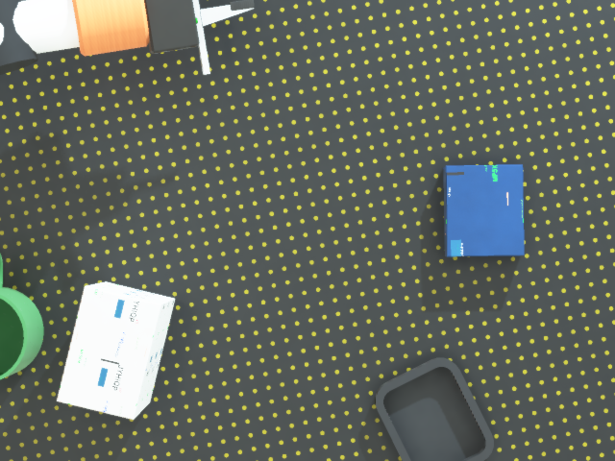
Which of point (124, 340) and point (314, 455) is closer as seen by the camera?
point (124, 340)

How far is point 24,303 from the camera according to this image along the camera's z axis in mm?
1801

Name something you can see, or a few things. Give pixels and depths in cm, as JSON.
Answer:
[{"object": "box", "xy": [483, 210], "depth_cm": 182.5}]

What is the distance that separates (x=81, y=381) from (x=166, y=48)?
0.960 feet

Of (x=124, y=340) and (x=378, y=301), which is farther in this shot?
(x=378, y=301)

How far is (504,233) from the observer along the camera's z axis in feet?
5.99

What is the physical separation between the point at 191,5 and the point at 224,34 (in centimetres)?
13.7

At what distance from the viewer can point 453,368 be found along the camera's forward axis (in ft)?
6.02

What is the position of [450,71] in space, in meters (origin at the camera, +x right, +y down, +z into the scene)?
(0.131, -0.146, 1.856)

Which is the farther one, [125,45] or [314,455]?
[314,455]

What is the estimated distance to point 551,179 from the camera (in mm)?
1855

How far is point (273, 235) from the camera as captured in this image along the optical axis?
185.5cm

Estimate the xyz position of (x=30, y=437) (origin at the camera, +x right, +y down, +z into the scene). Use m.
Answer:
(-0.255, 0.190, 1.854)

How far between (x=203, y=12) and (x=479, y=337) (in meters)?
0.40

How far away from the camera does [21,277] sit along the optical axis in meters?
1.85

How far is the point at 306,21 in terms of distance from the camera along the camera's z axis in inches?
73.08

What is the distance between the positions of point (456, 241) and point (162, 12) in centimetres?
34.1

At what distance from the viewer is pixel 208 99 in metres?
1.86
